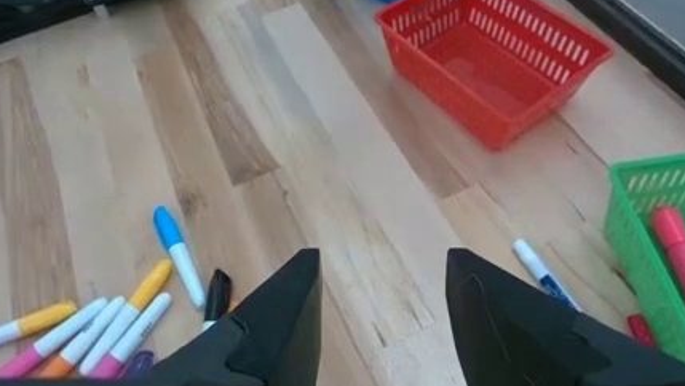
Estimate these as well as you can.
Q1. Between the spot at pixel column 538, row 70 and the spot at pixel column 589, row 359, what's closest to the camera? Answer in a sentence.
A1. Comparing how far the spot at pixel column 538, row 70 and the spot at pixel column 589, row 359 are from the camera, the nearer is the spot at pixel column 589, row 359.

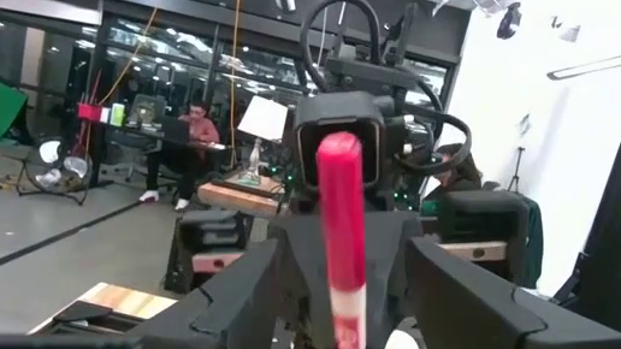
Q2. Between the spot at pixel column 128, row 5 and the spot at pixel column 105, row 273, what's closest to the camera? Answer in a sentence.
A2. Comparing how far the spot at pixel column 128, row 5 and the spot at pixel column 105, row 273 are from the camera, the nearer is the spot at pixel column 105, row 273.

